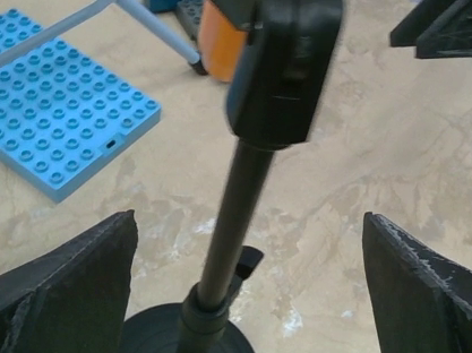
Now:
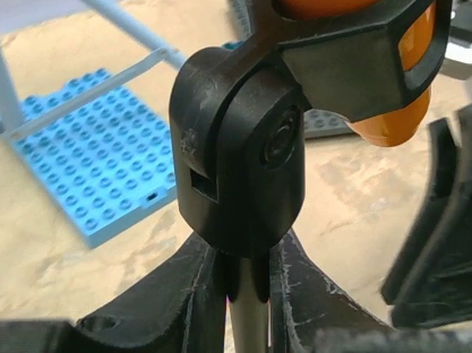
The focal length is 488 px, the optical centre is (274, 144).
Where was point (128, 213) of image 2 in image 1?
[92, 162]
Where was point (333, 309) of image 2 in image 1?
on the gripper
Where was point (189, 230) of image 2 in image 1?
[153, 173]
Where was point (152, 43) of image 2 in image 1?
out of view
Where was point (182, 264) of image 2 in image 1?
on the gripper
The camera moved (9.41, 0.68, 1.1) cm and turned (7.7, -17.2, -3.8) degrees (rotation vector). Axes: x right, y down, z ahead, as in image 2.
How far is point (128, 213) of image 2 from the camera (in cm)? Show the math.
In image 1: (92, 162)
Lens distortion: small
Corrected for the turn = (92, 162) rotated by (-7.7, 17.2, 3.8) degrees = (242, 219)
Disparity in x = 242 - 128 = 114 px
Pixels from centre = 242 - 274 = -32 px
Depth = (focal length * move right - pixels from centre * move ahead) / disparity = (488 * 9.41 - (-32) * 1.1) / 114 = (4592.08 - (-35.2)) / 114 = 4627.28 / 114 = 40.6 cm
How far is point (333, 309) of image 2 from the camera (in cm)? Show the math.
In image 1: it moves with the camera, so can't triangulate
Depth by eye: about 7.8 cm
